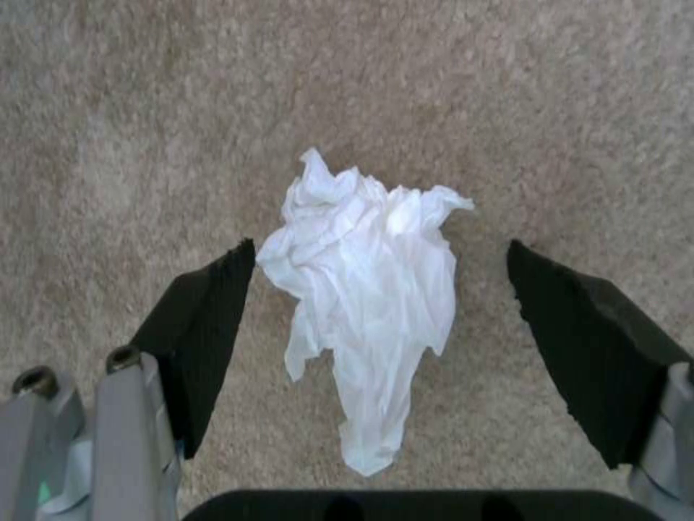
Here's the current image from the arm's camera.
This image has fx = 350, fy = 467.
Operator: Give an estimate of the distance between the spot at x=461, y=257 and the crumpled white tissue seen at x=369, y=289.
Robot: 3.4 cm
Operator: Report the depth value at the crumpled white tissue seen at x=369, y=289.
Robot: 12.8 cm
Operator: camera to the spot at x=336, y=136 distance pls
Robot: 13.4 cm
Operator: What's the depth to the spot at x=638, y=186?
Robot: 10.5 cm
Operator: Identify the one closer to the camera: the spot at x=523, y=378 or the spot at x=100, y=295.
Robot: The spot at x=523, y=378
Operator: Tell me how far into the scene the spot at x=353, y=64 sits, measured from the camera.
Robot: 12.9 cm
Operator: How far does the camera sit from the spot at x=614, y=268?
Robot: 10.9 cm
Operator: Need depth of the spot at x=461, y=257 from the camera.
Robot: 12.3 cm
